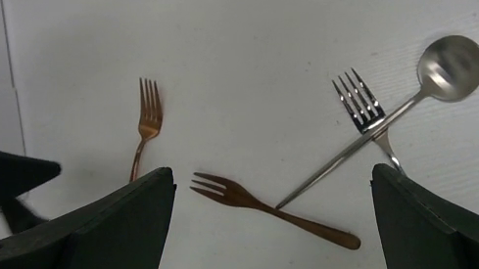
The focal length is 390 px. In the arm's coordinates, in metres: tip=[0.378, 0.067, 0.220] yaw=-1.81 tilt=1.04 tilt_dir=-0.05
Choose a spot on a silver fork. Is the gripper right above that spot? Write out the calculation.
Silver fork: at (358, 103)
Where the gripper would land: (351, 174)
Gap right in the picture ≈ 0.008 m
Gap up in the picture ≈ 0.061 m
Picture right, in the arm's axes = (cos(yaw), sin(yaw)) = (cos(-1.81), sin(-1.81)) = (-0.237, -0.972)
Picture up, in the arm's axes = (-sin(yaw), cos(yaw)) = (0.972, -0.237)
Move = gap right × picture right + gap up × picture up = 0.008 × (-0.237, -0.972) + 0.061 × (0.972, -0.237) = (0.057, -0.022) m
New position = tip + move = (0.378, 0.067) + (0.057, -0.022) = (0.435, 0.045) m
Length of the move = √(0.057² + (-0.022)²) = 0.061 m
Lined up (within 0.02 m)? 0.061 ≥ 0.02, so no
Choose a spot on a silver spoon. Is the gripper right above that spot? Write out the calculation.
Silver spoon: at (451, 67)
Where the gripper would land: (351, 174)
Gap right in the picture ≈ 0.082 m
Gap up in the picture ≈ 0.080 m
Picture right, in the arm's axes = (cos(yaw), sin(yaw)) = (cos(-1.81), sin(-1.81)) = (-0.237, -0.972)
Picture up, in the arm's axes = (-sin(yaw), cos(yaw)) = (0.972, -0.237)
Move = gap right × picture right + gap up × picture up = 0.082 × (-0.237, -0.972) + 0.080 × (0.972, -0.237) = (0.058, -0.099) m
New position = tip + move = (0.378, 0.067) + (0.058, -0.099) = (0.436, -0.032) m
Length of the move = √(0.058² + (-0.099)²) = 0.115 m
Lined up (within 0.02 m)? 0.115 ≥ 0.02, so no
